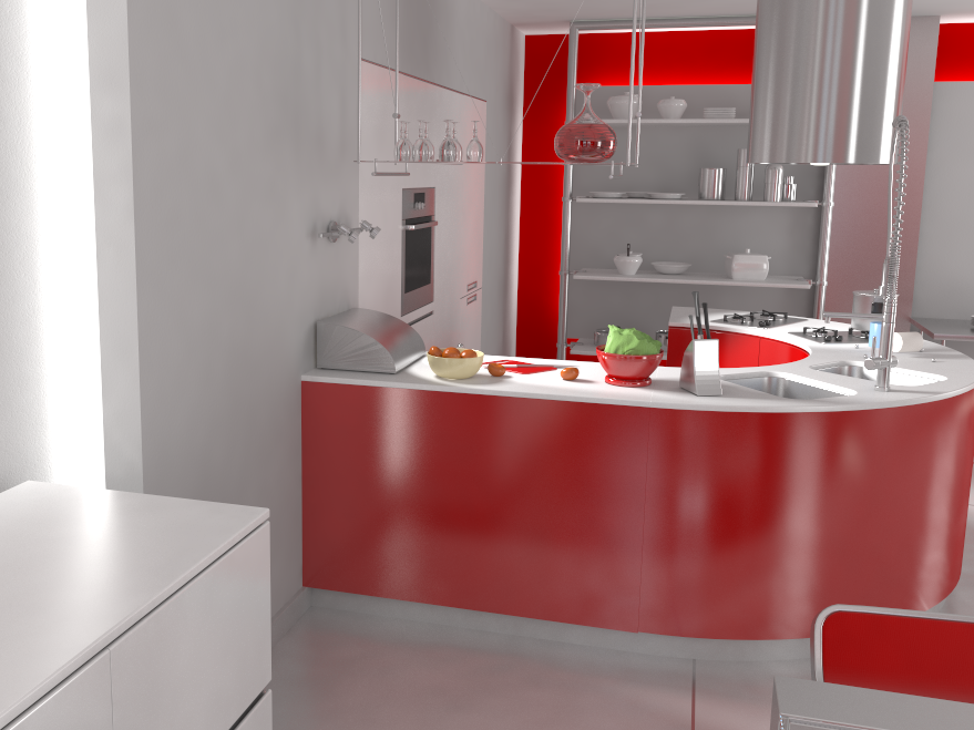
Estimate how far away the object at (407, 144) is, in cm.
358.4
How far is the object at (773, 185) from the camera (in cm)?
622.6
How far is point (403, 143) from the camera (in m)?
3.470
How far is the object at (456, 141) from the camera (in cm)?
352.7
